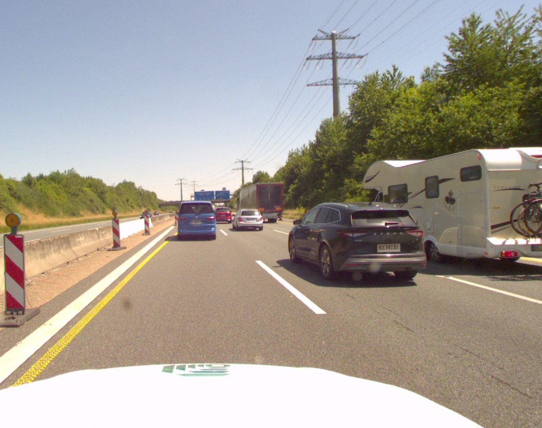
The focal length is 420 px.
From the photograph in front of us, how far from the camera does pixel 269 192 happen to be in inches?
1613

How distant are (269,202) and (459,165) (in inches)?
1195

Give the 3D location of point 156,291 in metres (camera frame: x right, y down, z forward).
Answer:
(-2.14, 1.41, 7.44)

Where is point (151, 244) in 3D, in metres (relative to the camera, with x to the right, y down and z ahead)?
(-5.28, 1.30, 17.58)

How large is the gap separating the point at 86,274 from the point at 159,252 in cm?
529

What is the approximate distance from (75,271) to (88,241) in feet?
16.3

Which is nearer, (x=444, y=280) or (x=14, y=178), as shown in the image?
(x=444, y=280)

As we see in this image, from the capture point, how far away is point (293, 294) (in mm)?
7576

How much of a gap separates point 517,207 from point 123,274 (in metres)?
8.49

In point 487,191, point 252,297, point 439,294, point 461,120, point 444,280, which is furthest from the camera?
point 461,120

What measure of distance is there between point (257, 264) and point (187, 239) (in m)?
9.58

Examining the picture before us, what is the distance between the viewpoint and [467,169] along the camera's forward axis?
10727mm

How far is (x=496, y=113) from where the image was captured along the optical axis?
26.1 metres

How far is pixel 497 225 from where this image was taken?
389 inches

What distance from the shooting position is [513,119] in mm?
25702

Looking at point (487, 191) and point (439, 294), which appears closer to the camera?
point (439, 294)

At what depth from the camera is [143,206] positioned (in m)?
23.7

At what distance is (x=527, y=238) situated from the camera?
385 inches

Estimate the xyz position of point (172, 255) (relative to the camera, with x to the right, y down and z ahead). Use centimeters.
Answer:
(-328, 134, 1330)

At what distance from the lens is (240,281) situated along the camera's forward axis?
8.68 m

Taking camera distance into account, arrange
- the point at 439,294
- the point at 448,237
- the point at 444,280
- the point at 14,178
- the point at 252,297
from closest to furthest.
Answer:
the point at 252,297 → the point at 439,294 → the point at 444,280 → the point at 448,237 → the point at 14,178

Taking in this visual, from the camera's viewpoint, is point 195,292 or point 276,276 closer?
point 195,292

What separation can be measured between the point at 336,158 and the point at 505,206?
5115 centimetres
